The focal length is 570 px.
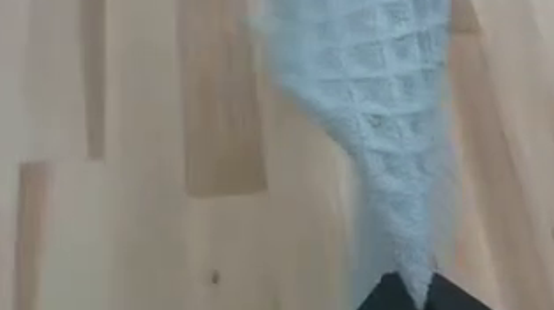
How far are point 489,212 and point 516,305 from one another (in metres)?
0.061

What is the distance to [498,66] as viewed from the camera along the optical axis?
406 millimetres

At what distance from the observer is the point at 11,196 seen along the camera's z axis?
32.7 cm

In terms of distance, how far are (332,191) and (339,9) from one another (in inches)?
9.47

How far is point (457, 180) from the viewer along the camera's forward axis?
361mm

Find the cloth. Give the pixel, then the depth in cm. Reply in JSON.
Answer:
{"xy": [369, 51], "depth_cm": 11.2}

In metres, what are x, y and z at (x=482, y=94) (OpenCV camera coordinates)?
(0.145, -0.043, 0.393)

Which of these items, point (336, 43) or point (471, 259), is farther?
point (471, 259)

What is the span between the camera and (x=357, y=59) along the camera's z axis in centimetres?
11.2

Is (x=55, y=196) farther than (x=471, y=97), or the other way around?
(x=471, y=97)

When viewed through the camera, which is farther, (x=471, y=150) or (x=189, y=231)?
(x=471, y=150)

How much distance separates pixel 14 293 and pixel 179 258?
82 mm

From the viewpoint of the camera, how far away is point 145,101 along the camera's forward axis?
0.361 metres

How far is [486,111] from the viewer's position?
0.387 meters

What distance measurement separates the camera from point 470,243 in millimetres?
343

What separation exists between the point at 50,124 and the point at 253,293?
0.151 metres

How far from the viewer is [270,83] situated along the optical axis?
1.233ft

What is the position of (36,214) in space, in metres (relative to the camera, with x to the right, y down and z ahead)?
(-0.127, 0.032, 0.324)
